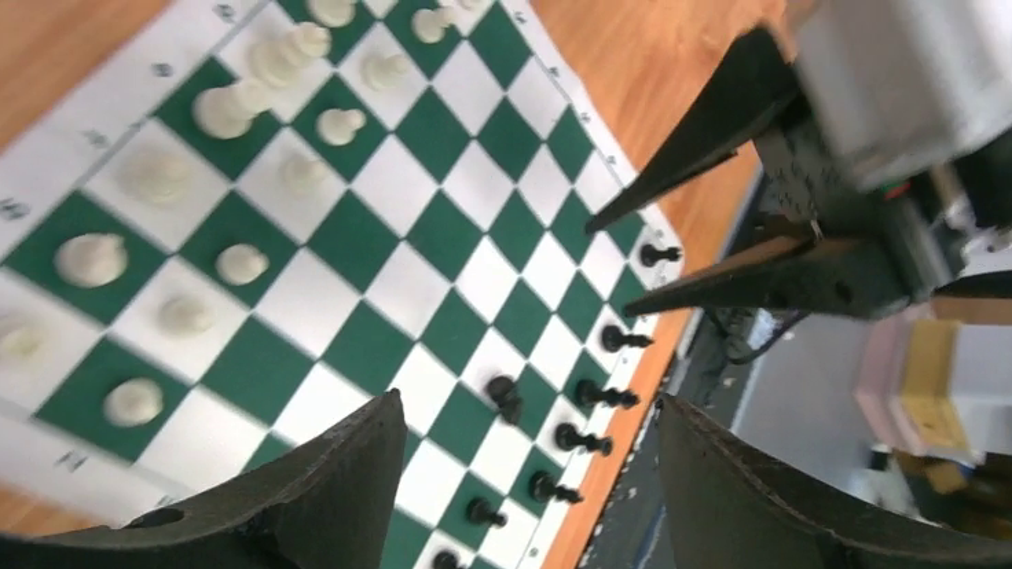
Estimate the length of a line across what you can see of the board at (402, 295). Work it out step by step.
Real span ≈ 35.0 cm
Edges: (13, 143), (626, 384)
Span in pixels = √((626 - 13)² + (384 - 143)²) = 659 px
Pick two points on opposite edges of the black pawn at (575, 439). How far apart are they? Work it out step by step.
Real span ≈ 4.0 cm
Edges: (554, 432), (611, 453)
Span in pixels = √((611 - 554)² + (453 - 432)²) = 61 px
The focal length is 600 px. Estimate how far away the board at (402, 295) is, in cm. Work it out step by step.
Depth = focal length · real span / span in pixels = 600 · 35.0 / 659 = 31.9 cm
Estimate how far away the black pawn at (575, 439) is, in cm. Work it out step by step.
Depth = focal length · real span / span in pixels = 600 · 4.0 / 61 = 39.3 cm
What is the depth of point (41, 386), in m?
0.205
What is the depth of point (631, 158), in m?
0.429
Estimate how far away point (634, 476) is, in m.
0.454
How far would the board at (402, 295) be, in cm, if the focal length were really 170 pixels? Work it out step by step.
Depth = focal length · real span / span in pixels = 170 · 35.0 / 659 = 9.0 cm
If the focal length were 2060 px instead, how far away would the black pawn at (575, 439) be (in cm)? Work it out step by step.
Depth = focal length · real span / span in pixels = 2060 · 4.0 / 61 = 135.1 cm
